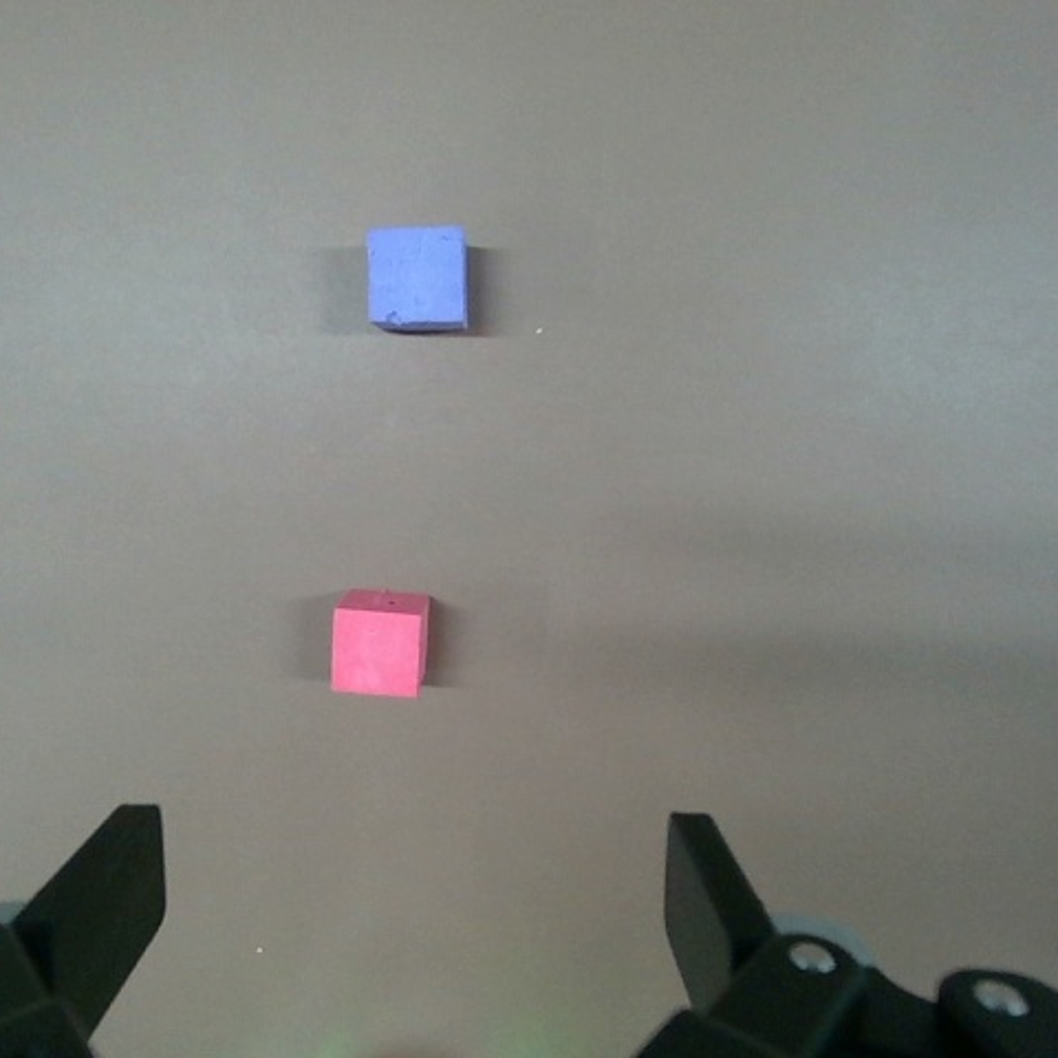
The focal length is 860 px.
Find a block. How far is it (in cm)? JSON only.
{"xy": [415, 263], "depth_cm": 54.5}
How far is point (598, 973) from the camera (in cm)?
67.4
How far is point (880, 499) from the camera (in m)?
0.61
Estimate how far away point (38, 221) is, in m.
0.60
